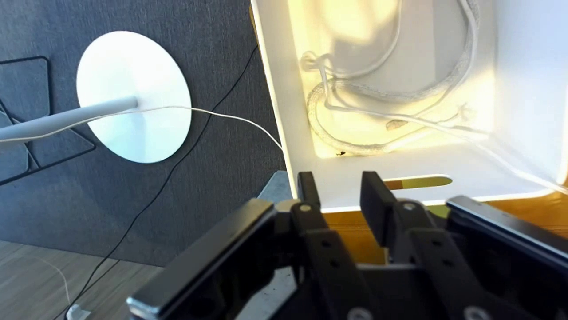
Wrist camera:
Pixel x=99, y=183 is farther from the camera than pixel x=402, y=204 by 1.49 m.
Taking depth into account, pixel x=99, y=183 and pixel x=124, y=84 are 0.55 m apart.
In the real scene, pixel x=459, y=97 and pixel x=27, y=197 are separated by 2.15 m, point to point.
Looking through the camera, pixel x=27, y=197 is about 1.80 m away.
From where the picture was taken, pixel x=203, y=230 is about 1.55 m away.
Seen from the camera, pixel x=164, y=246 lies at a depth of 1.64 m.
